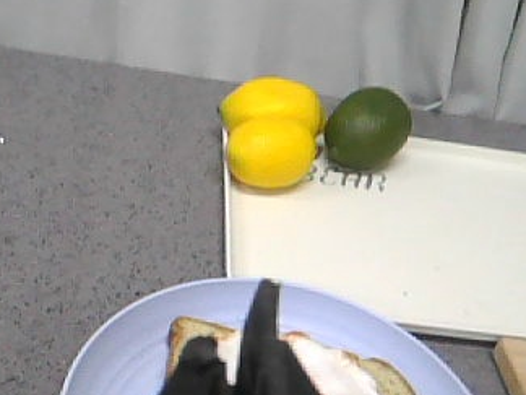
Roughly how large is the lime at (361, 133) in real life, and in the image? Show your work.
Actual span ≈ 7.8 cm
Edges: (334, 161), (399, 96)
Span in the image = √((399 − 334)² + (161 − 96)²) = 92 px
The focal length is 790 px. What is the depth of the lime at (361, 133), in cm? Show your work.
Depth = focal length × actual span / span in the image = 790 × 7.8 / 92 = 67.0 cm
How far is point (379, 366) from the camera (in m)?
0.454
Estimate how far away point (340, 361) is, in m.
0.443
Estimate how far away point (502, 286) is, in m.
0.585
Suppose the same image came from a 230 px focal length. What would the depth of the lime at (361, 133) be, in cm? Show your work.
Depth = focal length × actual span / span in the image = 230 × 7.8 / 92 = 19.5 cm
